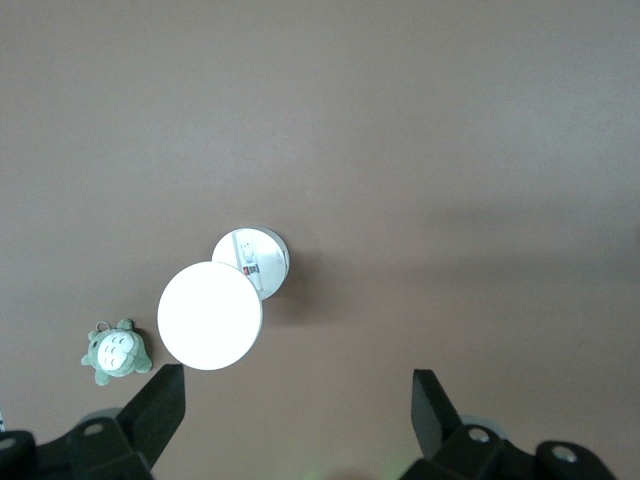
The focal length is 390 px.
Input: I'd like to know the distance between the surface at [528, 94] and the white round-headed desk lamp at [216, 305]. (in cm) Digits only.
Output: 52.2
Input: What's the 3D distance the grey-white plush at [117, 352] to the surface at [142, 23]? (in cm) Digits only.
Output: 51.4
Input: Tell me the distance from the camera to the white round-headed desk lamp at [216, 305]. (in cm) Digits only.
Output: 42.5
Input: From this vantage point, how far off is the surface at [528, 94]? (in cm) Digits only.
Output: 56.0
Input: What distance separates the surface at [142, 23] from the camera? (in cm) Digits only.
Output: 58.5
Input: Is the surface at [595, 440] nearer the camera than the surface at [199, 305] is?
Output: nope
Input: Could you estimate how far the grey-white plush at [117, 352] is from the camera? (in cm) Digits only.
Output: 61.8
